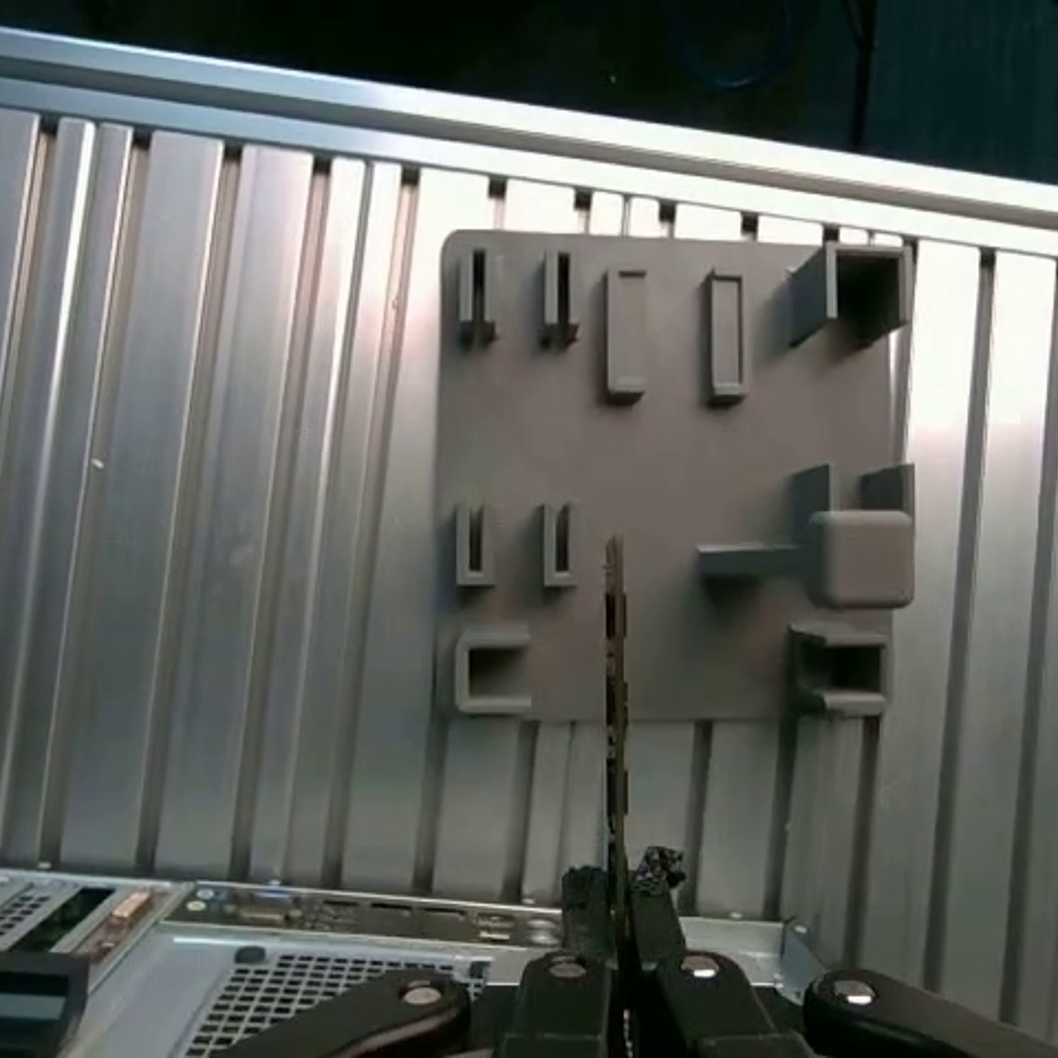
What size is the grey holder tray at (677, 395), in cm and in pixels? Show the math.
Actual size ≈ 21.6 cm
Opposite edges: (675, 241), (675, 719)
Size in the image = 719 - 241 = 478 px
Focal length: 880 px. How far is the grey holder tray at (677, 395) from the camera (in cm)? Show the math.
Distance = focal length * actual size / size in the image = 880 * 21.6 / 478 = 39.8 cm
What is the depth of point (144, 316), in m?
0.38
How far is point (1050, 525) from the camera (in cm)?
41.8
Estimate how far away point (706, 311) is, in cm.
39.7
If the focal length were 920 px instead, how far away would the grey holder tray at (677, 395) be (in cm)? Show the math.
Distance = focal length * actual size / size in the image = 920 * 21.6 / 478 = 41.6 cm
